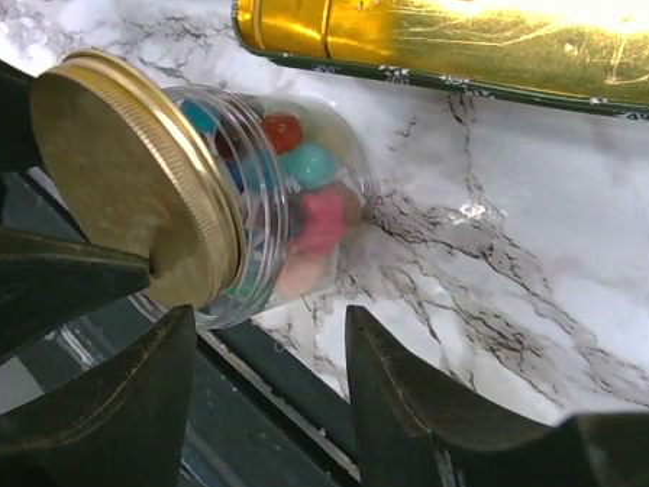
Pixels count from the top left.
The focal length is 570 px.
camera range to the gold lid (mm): 157
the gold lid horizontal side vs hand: left
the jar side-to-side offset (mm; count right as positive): -8
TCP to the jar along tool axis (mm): 33
